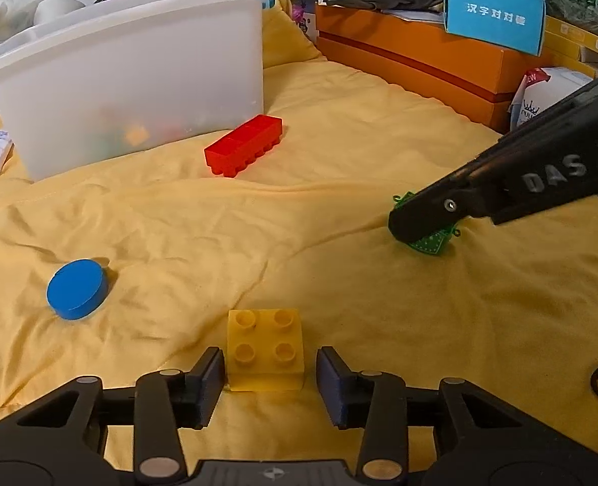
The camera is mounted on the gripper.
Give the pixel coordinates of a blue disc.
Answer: (77, 288)
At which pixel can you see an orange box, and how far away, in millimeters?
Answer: (412, 58), 376 mm
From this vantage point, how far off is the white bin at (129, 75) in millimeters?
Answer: 265
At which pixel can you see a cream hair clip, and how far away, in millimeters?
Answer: Not in the image
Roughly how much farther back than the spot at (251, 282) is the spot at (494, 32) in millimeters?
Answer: 83
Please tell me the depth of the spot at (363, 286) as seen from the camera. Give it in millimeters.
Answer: 193
